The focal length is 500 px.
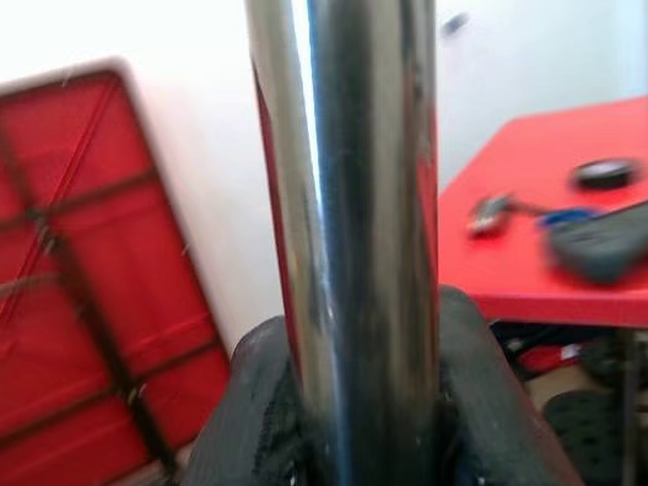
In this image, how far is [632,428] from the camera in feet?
2.985

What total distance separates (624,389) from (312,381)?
3.438 feet

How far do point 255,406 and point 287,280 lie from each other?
1.8 cm

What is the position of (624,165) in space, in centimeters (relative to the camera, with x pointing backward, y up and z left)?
(-68.6, 10.3, -39.9)

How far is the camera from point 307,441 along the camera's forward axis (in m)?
0.062

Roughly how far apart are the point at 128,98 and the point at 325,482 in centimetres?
107.8

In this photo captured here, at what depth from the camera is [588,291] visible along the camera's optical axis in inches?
17.56

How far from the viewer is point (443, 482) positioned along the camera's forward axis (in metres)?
0.064

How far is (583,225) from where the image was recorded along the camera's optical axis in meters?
0.495

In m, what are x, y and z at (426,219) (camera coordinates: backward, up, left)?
(-0.061, 0.003, -0.012)

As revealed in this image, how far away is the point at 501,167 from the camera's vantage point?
2.871 feet

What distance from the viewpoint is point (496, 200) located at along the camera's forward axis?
0.669 metres

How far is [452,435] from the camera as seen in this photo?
2.47 inches

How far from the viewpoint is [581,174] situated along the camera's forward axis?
2.321 feet

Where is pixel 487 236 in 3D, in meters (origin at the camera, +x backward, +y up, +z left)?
(-0.625, 0.008, -0.201)
